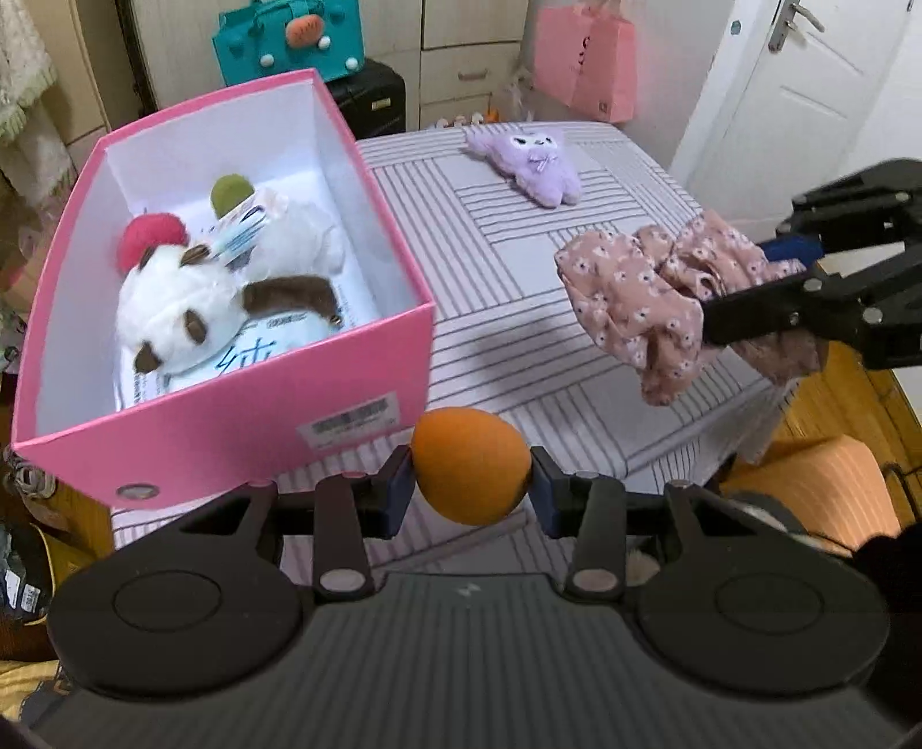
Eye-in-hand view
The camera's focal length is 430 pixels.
### Taking the camera as the origin, where is the purple plush toy? Express it as x, y, z in centimetres along x right, y down, z forward.
(6.7, -17.2, 35.9)

### Can you work out the 3D position of the red plush relative to the camera? Please use x right, y down, z forward and give the numbers in centimetres.
(-25.1, -10.0, 26.7)

### quick one: x, y, z of the orange plush ball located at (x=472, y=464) from the camera in centimetres? axes x right, y down, z forward.
(0.2, 3.4, 13.3)

